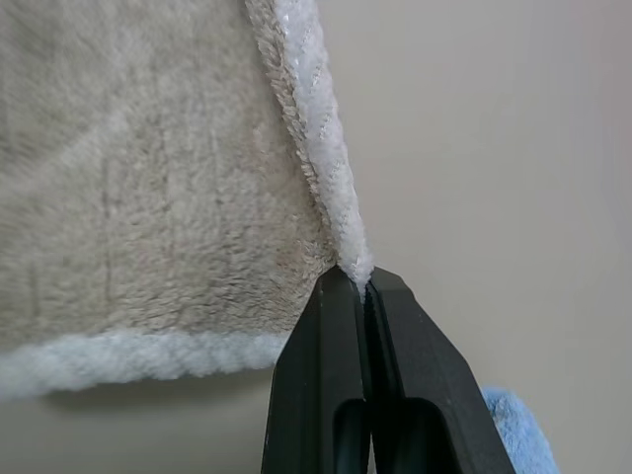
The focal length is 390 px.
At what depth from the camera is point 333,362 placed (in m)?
0.063

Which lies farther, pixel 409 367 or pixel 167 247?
pixel 167 247

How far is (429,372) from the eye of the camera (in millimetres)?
63

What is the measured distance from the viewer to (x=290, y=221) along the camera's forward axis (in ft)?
0.316

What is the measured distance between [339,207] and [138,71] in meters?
0.057

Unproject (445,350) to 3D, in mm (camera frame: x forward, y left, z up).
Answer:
(68, -24, -20)

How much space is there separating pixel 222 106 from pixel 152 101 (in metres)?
0.016

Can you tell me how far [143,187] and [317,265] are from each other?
1.75 inches

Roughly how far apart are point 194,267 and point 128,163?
0.028 m

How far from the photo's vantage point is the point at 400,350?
6.6 cm

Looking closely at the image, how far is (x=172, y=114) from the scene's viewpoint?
9.2 centimetres

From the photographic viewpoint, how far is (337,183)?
0.084m

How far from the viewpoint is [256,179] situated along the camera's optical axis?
96 millimetres

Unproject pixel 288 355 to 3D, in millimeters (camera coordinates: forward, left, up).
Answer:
(67, 4, -20)

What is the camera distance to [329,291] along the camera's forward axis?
0.252 feet

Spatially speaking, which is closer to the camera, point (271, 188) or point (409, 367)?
point (409, 367)

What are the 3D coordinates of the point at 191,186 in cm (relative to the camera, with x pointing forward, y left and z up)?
(9.2, 2.8, 1.2)

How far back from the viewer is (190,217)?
0.092 meters

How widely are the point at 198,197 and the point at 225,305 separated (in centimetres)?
2.7
